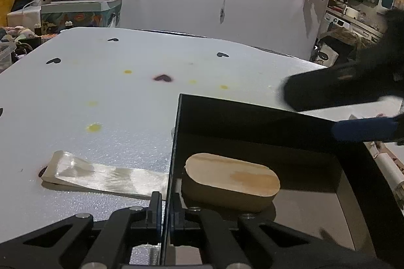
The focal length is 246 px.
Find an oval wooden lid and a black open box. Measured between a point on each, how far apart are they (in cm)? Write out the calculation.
Oval wooden lid: at (231, 181), depth ≈ 20.2 cm
Black open box: at (272, 113), depth ≈ 22.2 cm
Offset in the image plane ≈ 7.8 cm
Depth offset = 22.2 - 20.2 = 2.0 cm
Distance = sqrt(offset in the image plane^2 + depth offset^2) = sqrt(7.8^2 + 2.0^2) = 8.1 cm
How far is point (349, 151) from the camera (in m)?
0.222
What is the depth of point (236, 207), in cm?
20.5
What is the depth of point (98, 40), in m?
0.531
